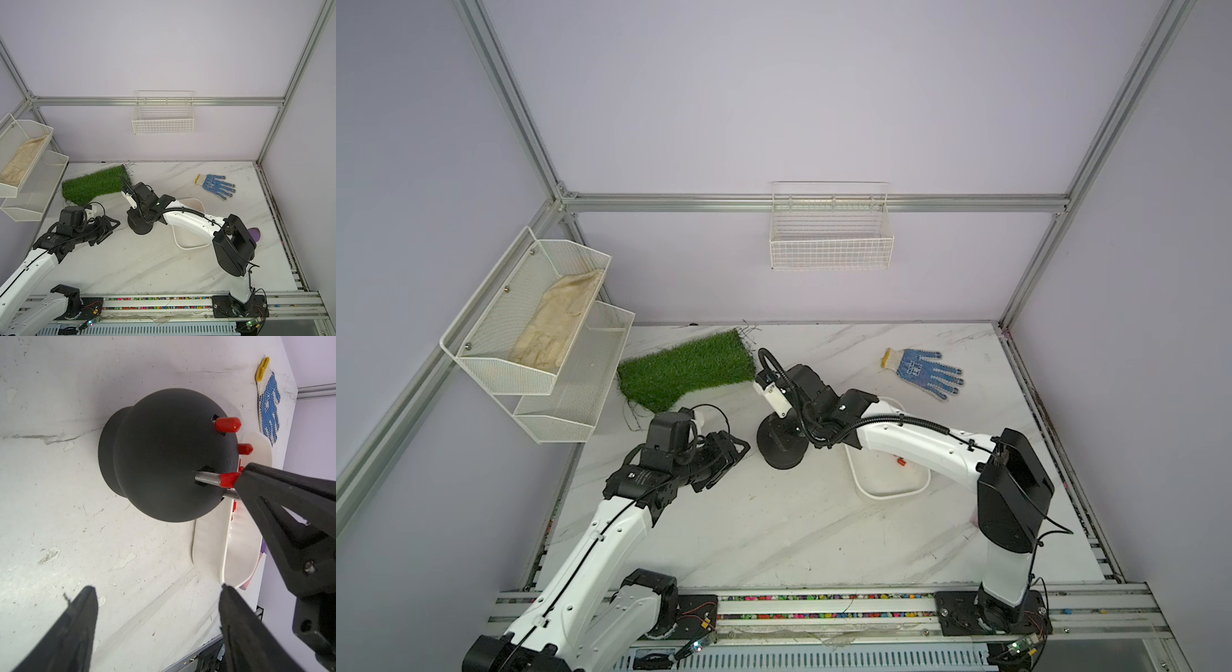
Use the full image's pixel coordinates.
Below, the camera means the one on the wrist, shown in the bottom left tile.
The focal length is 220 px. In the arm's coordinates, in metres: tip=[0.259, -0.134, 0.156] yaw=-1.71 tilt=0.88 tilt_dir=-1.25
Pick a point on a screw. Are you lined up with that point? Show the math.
Screw: at (208, 478)
Going straight down, the gripper lands at: (42, 523)
Error right in the picture: about 0.071 m
Error up in the picture: about 0.040 m
Picture right, in the arm's axes = (cos(yaw), sin(yaw)) = (cos(-1.71), sin(-1.71)) = (-0.139, -0.990)
Picture up, in the arm's axes = (-sin(yaw), cos(yaw)) = (0.990, -0.139)
Move = error right * picture right + error up * picture up = 0.071 * (-0.139, -0.990) + 0.040 * (0.990, -0.139) = (0.030, -0.076) m
New position = tip + move = (0.259, -0.134) + (0.030, -0.076) = (0.289, -0.210) m
Length of the move = sqrt(0.030^2 + (-0.076)^2) = 0.082 m
Lined up (within 0.02 m)? 0.082 >= 0.02, so no
